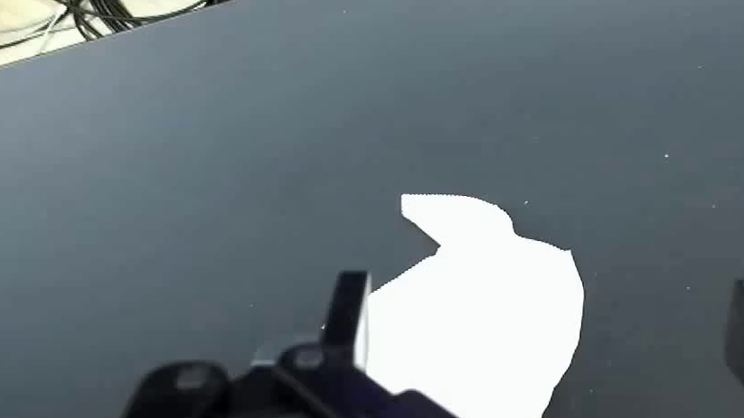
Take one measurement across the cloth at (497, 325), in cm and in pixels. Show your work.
Actual size ≈ 16.7 cm
Edge pixels: (398, 276), (571, 361)
Size in the image = √((571 - 398)² + (361 - 276)²) = 193 px
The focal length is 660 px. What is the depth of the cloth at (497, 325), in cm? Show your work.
Depth = focal length × actual size / size in the image = 660 × 16.7 / 193 = 57.1 cm
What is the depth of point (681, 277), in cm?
56.3
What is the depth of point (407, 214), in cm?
53.7
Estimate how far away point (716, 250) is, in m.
0.56
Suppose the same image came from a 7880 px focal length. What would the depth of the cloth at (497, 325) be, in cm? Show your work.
Depth = focal length × actual size / size in the image = 7880 × 16.7 / 193 = 681.8 cm
